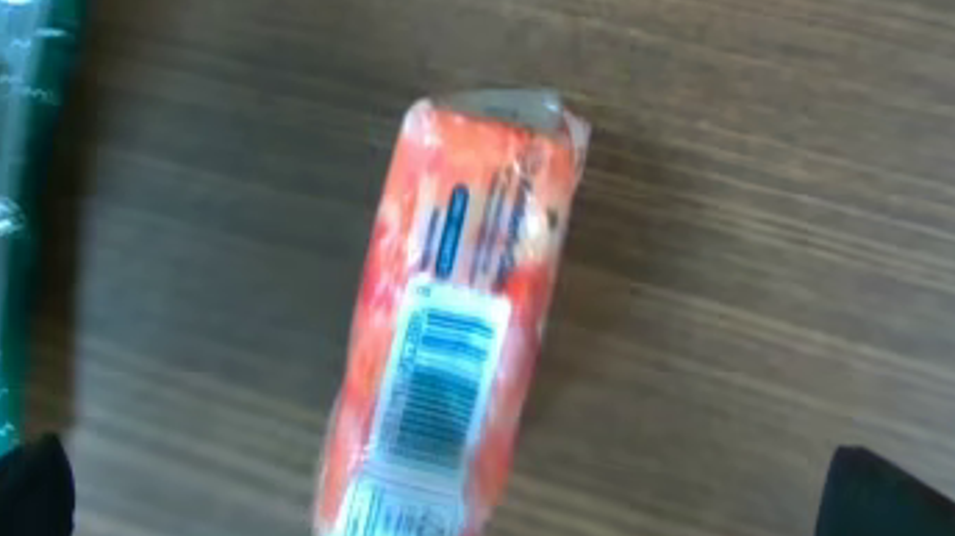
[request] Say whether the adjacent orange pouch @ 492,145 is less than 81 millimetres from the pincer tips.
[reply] Yep
